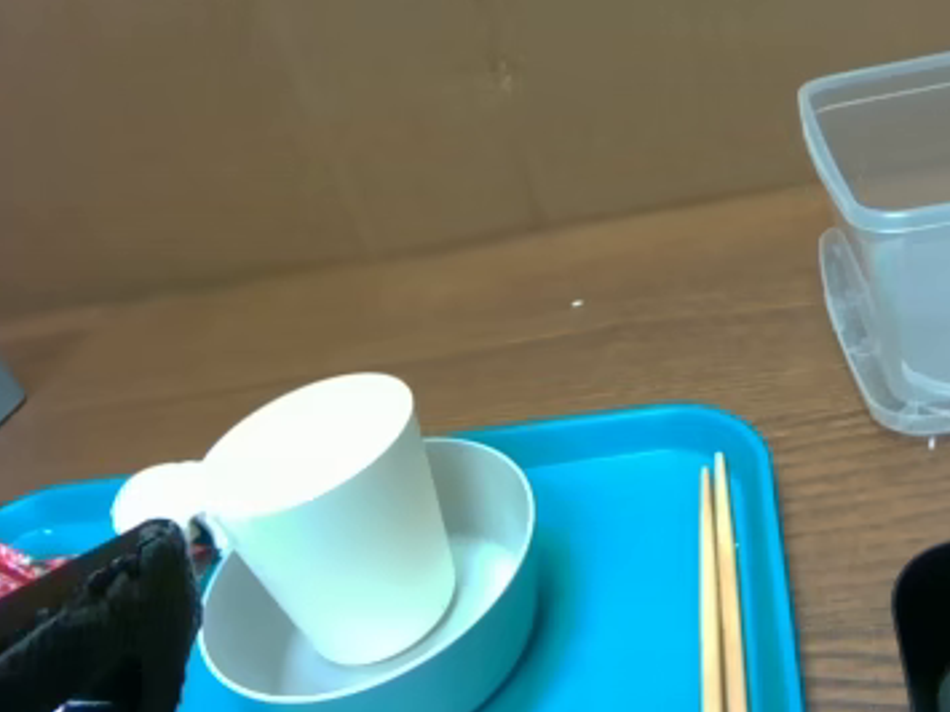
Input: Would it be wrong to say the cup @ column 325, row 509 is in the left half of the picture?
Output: no
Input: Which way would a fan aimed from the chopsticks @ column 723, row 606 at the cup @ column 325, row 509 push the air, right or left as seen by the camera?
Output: left
